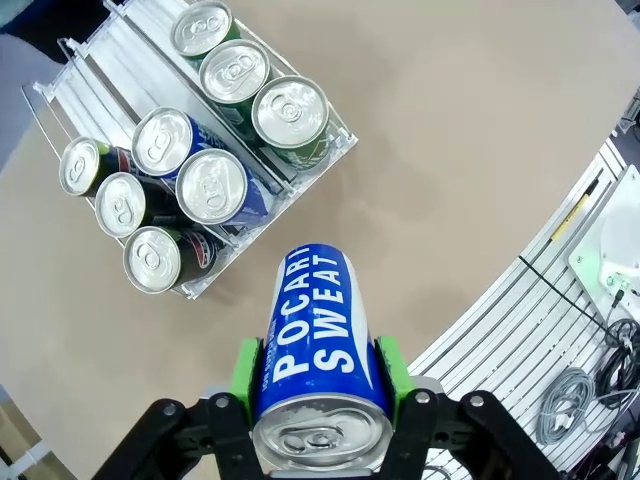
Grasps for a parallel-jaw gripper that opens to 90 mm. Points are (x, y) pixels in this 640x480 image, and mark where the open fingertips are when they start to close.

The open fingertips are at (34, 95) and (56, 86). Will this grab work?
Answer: Yes

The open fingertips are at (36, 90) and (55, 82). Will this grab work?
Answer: Yes

